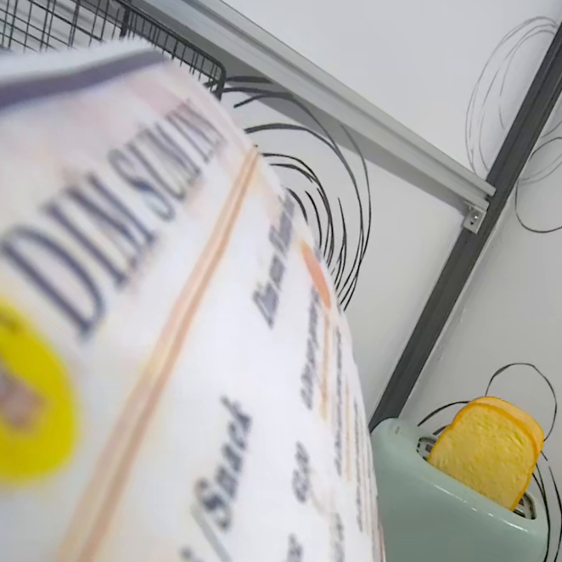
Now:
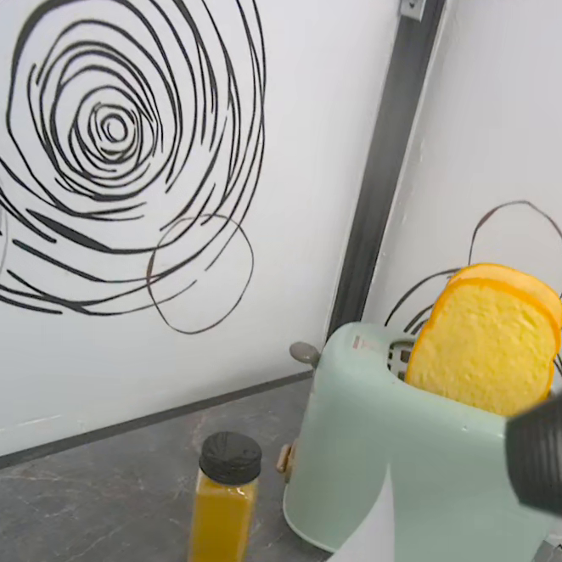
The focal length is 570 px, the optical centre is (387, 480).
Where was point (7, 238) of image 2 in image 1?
hidden
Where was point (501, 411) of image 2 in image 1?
[490, 496]
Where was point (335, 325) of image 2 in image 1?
[380, 417]
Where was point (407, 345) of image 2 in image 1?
[431, 441]
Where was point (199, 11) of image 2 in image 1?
[335, 204]
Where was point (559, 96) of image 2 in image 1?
out of view
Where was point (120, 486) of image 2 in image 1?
hidden
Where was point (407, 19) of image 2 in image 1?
[466, 231]
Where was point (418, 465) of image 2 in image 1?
[427, 521]
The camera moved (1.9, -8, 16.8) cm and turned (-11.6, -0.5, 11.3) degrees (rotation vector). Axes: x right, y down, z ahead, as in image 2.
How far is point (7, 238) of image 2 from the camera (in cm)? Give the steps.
Same point in image 1: hidden, so can't triangulate
Depth by eye ≈ 43.4 cm
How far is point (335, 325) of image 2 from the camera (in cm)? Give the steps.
Same point in image 1: (380, 417)
Lens distortion: small, but non-square pixels can throw off triangulation
Depth by eye ≈ 76.3 cm
